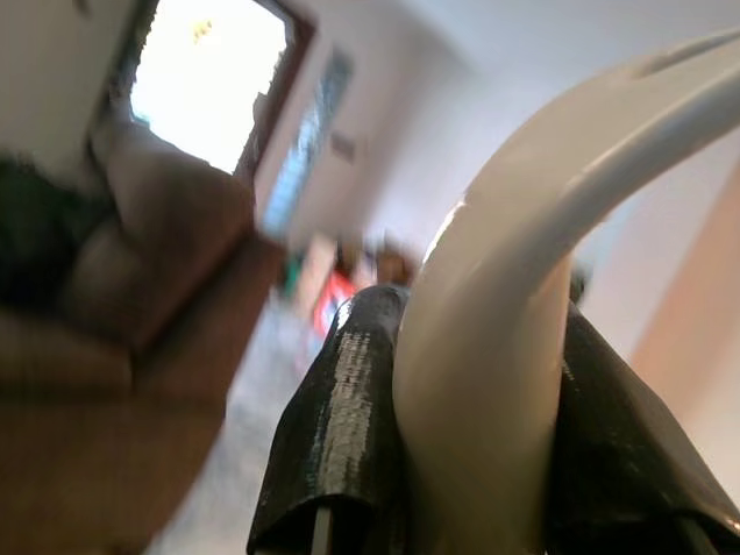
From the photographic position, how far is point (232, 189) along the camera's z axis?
851 millimetres

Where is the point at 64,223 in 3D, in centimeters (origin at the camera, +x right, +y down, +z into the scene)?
(-56.3, -9.9, 86.6)

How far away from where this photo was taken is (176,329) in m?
0.852

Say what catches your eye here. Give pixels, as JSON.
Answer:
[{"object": "curved white handle", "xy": [510, 291]}]

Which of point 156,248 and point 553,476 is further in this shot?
point 156,248

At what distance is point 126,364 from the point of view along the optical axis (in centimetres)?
83.0

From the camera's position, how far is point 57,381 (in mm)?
776

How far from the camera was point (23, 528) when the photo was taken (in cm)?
83.3

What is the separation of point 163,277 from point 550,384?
844 mm

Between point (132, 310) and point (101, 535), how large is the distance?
0.470 meters

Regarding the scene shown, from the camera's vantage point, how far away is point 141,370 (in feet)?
2.761

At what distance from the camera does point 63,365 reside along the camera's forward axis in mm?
775

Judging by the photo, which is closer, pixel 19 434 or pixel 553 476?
pixel 553 476

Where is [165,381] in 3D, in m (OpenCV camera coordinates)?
(-0.371, 0.188, 0.857)

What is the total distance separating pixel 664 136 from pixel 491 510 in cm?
5.7

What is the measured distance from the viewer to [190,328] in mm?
856
